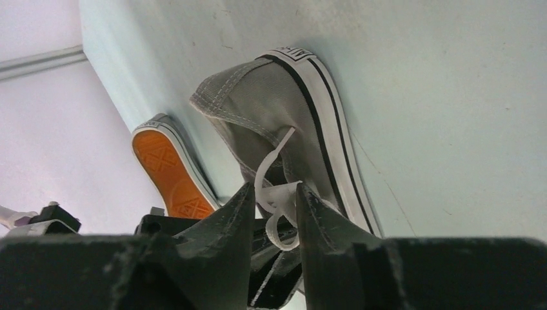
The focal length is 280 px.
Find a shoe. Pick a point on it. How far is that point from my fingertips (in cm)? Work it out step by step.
Where the fingertips would meet: at (274, 188), depth: about 14.9 cm
Shoe: at (160, 151), depth: about 37.4 cm
Ahead = object depth - fingertip depth = 37.4 - 14.9 = 22.5 cm
Right of the fingertips: about -15.5 cm
Down from the fingertips: about -2.3 cm
Total distance = sqrt(ahead^2 + right^2 + down^2) = sqrt(22.5^2 + (-15.5)^2 + (-2.3)^2) = 27.4 cm
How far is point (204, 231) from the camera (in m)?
0.084
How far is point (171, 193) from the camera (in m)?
0.402
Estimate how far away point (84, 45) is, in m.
0.633
